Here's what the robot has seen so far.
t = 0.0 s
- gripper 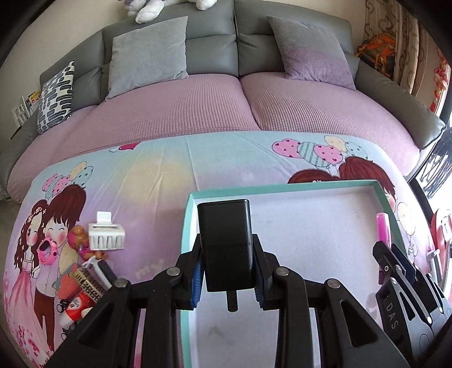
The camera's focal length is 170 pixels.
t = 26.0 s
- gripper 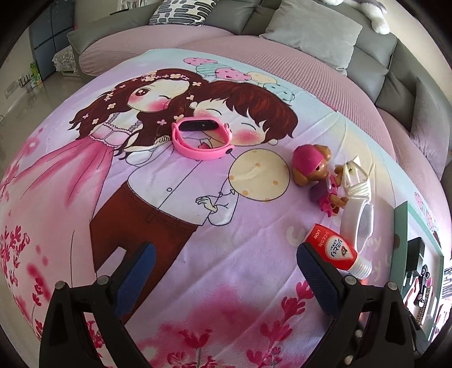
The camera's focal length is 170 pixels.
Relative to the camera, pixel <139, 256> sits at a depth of 8.8 cm.
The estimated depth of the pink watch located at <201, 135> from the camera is 18.2 cm.
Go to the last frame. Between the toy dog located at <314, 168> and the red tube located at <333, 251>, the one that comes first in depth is the red tube.
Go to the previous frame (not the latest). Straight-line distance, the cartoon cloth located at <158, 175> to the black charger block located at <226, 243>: 21.9 cm.
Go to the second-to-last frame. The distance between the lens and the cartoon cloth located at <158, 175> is 27.0 cm.
